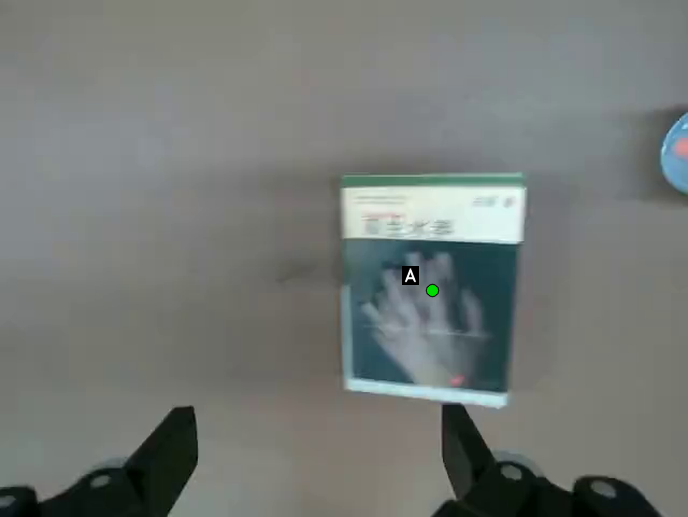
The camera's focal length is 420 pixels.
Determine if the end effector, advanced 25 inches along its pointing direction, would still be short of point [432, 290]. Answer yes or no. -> no
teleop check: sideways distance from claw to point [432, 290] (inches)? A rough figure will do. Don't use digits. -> right: four inches
